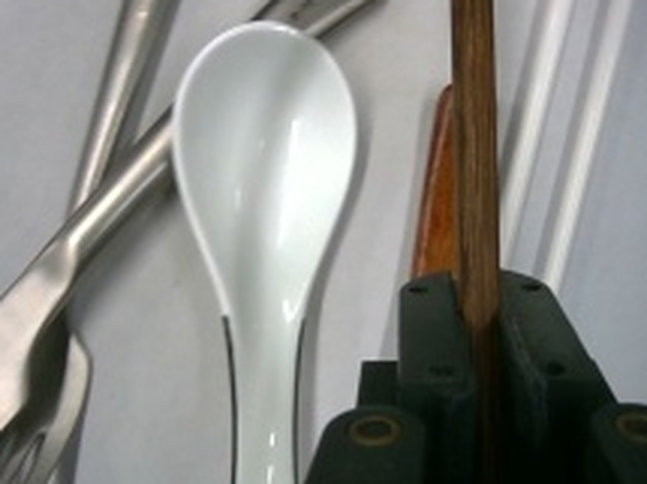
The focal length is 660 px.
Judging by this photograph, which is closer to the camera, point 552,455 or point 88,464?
point 552,455

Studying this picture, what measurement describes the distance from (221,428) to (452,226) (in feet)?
0.251

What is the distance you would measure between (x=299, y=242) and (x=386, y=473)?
0.100 metres

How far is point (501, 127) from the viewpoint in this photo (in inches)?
6.77

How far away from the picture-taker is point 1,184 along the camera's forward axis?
0.175m

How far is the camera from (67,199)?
174 mm

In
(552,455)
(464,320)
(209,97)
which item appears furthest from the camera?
(209,97)

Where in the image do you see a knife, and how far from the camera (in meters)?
(4, 356), 0.155 meters

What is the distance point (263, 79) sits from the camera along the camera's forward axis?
0.157m

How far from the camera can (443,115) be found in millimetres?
167

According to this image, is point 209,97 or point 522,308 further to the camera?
point 209,97

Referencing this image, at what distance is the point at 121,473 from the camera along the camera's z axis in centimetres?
16.3

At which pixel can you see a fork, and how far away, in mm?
(16, 446), 160 mm

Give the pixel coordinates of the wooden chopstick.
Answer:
(470, 100)

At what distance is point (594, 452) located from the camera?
0.065 meters

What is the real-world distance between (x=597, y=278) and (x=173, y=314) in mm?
110

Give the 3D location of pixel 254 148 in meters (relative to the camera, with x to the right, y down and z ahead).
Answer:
(-0.015, -0.022, 0.159)

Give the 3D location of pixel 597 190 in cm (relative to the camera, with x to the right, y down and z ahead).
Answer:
(7.4, -1.4, 16.8)

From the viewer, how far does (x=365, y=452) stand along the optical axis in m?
0.067

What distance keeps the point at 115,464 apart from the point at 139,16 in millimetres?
113
